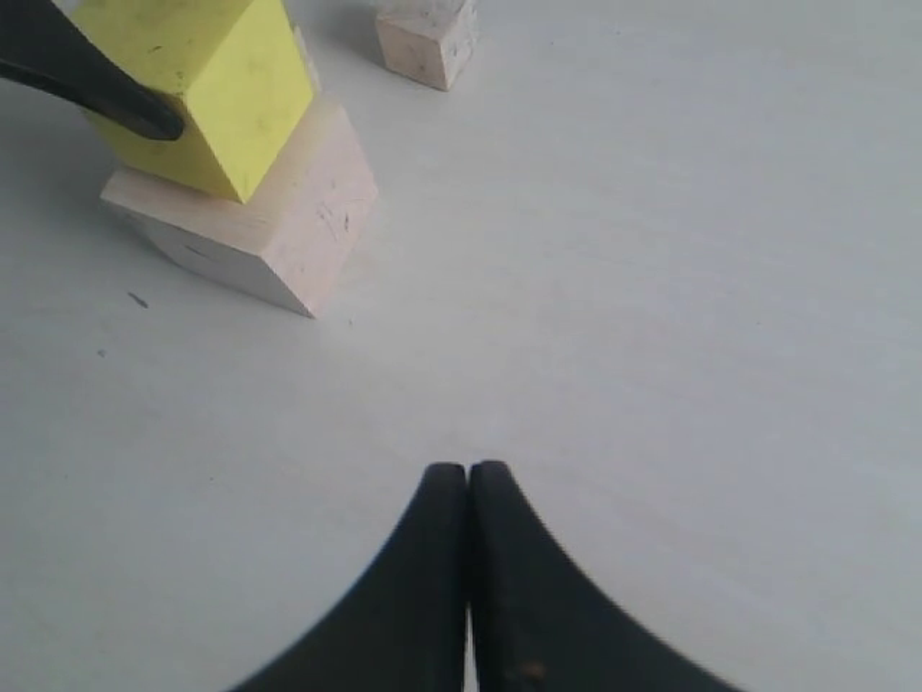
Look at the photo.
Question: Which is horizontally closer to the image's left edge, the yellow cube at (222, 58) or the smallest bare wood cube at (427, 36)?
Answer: the yellow cube

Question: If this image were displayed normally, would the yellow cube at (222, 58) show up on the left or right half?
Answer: left

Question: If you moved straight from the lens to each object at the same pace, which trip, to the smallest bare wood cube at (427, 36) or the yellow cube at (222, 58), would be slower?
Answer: the smallest bare wood cube

